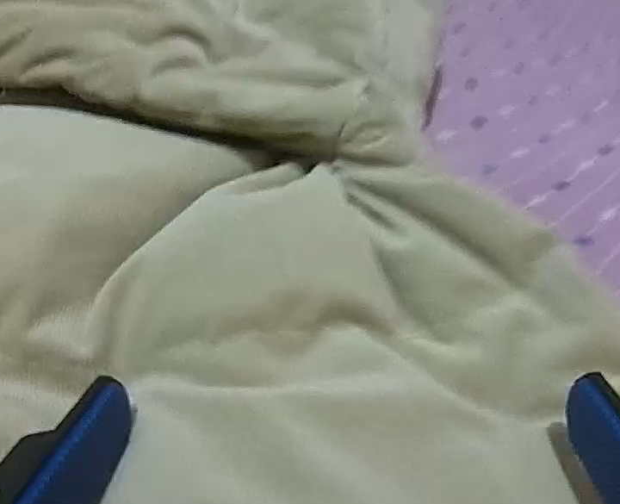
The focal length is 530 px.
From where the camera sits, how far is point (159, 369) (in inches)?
5.09

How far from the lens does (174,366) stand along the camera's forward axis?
130 mm

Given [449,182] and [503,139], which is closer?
[449,182]

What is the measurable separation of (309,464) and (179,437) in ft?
0.098

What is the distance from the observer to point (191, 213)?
163 mm

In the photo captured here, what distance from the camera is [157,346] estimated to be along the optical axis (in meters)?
0.132

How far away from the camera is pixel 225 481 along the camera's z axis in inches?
4.21

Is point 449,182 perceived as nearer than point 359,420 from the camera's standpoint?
No

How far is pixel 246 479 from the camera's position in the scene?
10.8cm

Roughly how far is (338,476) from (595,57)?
51.9 centimetres

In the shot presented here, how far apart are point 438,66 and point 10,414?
0.361 m

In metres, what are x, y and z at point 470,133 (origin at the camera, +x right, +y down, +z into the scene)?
(0.100, -0.074, 0.319)

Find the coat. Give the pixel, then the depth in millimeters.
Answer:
(173,276), 144 millimeters

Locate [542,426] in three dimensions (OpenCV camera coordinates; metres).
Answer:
(0.058, 0.045, 0.122)

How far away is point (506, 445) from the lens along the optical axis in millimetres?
117

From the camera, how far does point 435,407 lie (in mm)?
130

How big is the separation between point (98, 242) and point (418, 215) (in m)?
0.103

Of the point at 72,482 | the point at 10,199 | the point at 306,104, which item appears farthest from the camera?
the point at 306,104
